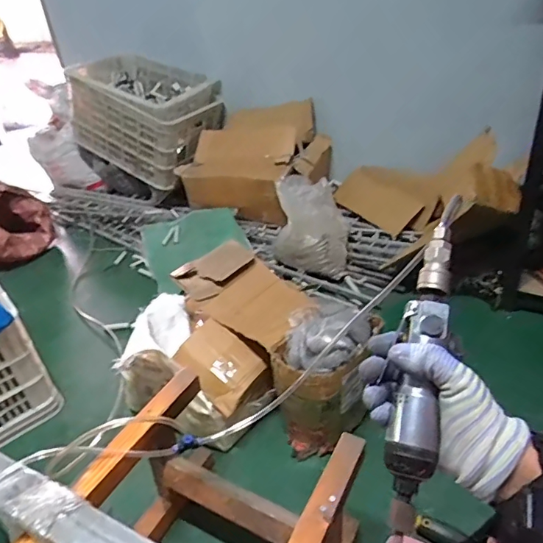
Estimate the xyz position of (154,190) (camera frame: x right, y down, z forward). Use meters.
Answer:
(-0.466, -0.325, 1.920)

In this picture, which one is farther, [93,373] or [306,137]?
[306,137]

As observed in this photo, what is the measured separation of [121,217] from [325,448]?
49.40 inches

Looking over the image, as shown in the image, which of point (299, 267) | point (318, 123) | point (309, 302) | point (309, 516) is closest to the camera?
point (309, 516)

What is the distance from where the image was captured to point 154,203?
1.954 metres

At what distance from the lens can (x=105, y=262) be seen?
173.6 cm

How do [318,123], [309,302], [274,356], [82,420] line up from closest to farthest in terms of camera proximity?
[274,356]
[309,302]
[82,420]
[318,123]

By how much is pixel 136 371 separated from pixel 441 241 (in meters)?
0.833

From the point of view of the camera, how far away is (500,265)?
1438 mm

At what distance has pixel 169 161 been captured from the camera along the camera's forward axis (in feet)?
5.790

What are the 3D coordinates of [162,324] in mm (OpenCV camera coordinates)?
(-250, 120, 1098)

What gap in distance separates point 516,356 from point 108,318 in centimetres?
122.9

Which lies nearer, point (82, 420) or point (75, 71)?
point (82, 420)

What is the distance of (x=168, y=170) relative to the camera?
5.812ft

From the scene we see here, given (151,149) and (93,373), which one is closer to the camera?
(93,373)

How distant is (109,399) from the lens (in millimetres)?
1237

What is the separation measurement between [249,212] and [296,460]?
0.929 m

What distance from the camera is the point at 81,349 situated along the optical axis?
1369mm

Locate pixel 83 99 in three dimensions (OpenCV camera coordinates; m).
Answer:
(-0.708, -0.647, 1.808)

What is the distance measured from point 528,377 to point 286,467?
75.6 centimetres

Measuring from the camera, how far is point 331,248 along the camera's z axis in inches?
57.54

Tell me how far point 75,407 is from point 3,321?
1.252 feet

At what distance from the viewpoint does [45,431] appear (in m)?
1.130
